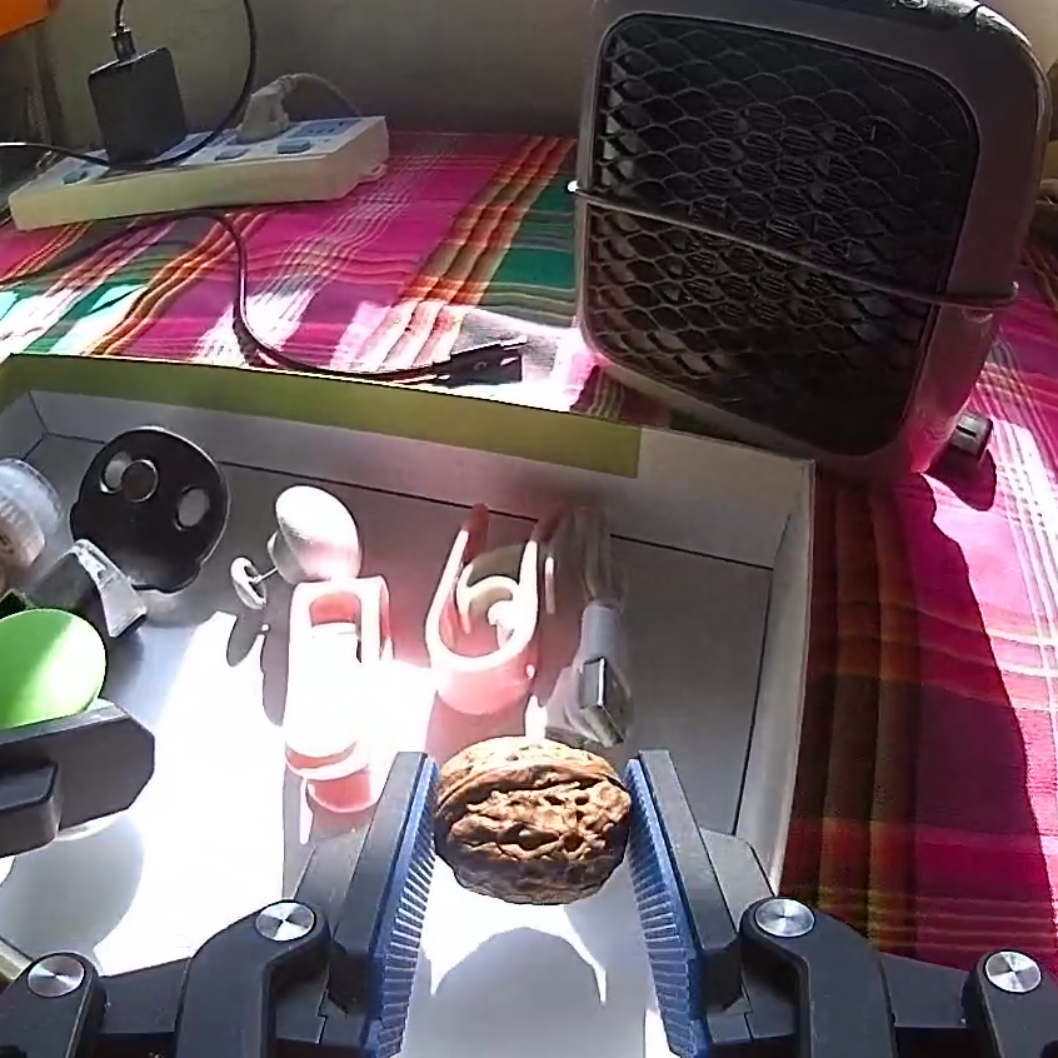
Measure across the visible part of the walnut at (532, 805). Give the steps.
Actual size: about 2.5 cm
Endpoints: (525, 903), (538, 738)
Size in the image = sqrt((538 - 525)^2 + (903 - 738)^2) = 166 px
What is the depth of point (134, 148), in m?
0.366
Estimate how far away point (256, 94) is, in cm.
36.0
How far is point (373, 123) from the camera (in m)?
0.366
